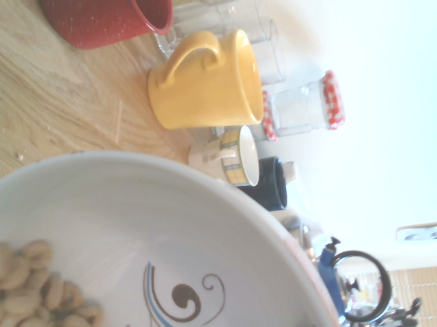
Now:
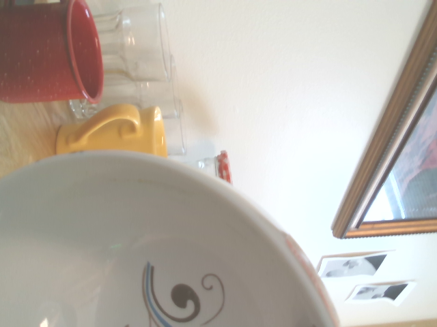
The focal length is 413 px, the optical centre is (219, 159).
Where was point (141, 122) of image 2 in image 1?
[221, 50]
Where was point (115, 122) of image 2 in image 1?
[194, 53]
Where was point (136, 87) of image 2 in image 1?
[220, 14]
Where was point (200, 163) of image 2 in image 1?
[303, 89]
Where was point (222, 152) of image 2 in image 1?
[327, 72]
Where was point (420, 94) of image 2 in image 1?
out of view
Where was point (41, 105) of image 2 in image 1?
[125, 49]
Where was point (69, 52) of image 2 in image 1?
out of view
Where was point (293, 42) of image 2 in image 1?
out of view
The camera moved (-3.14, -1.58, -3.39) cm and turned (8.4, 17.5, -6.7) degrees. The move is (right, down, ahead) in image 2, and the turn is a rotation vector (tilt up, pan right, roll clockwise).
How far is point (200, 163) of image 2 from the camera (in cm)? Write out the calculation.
Match in image 1: (303, 89)
Lens distortion: small
Corrected for the turn = (303, 89) rotated by (-8.4, -17.5, 6.7) degrees = (179, 154)
Disparity in x = 179 - 200 = -21 px
Pixels from centre = 179 - 219 = -40 px
Depth = (focal length · move right - pixels from centre · move ahead) / disparity = (413 · (-3.14) - (-40) · (-3.39)) / (-21) = (-1296.82 - 135.6) / (-21) = -1432.42 / (-21) = 68.2 cm
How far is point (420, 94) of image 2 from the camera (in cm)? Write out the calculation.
Match in image 1: out of view, so can't triangulate
Estimated depth ≈ 68.1 cm
